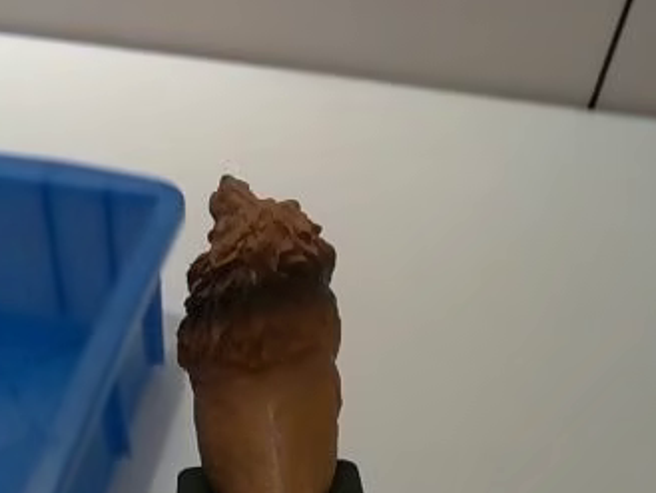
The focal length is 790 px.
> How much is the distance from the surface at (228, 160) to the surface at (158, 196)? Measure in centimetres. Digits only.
15.9
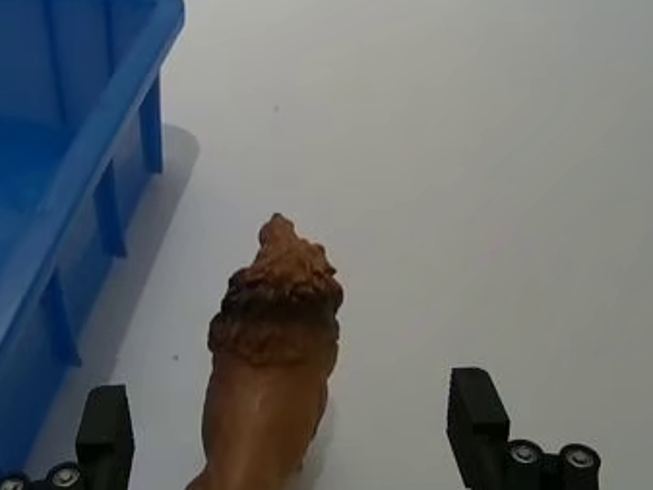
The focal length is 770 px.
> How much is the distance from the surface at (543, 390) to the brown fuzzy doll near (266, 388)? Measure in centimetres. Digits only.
12.0
